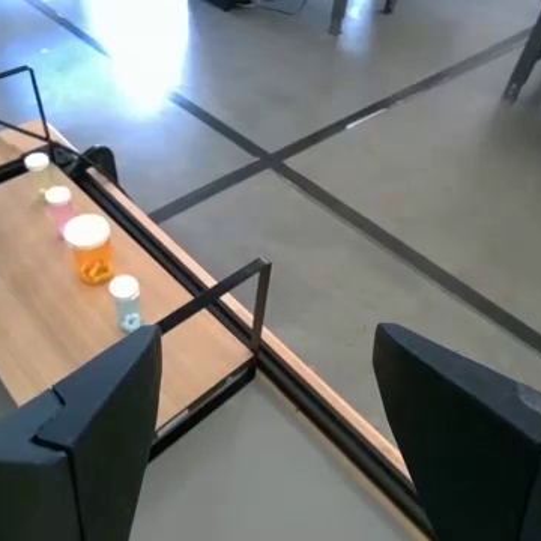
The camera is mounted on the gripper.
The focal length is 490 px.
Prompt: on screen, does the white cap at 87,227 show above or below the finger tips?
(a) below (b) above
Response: b

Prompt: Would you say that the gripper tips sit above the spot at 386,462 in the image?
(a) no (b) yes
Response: b

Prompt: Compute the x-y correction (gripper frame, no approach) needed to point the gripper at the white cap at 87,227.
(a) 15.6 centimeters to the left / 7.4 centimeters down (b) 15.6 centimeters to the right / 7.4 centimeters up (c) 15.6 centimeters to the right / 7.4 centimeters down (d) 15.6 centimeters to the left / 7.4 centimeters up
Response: a

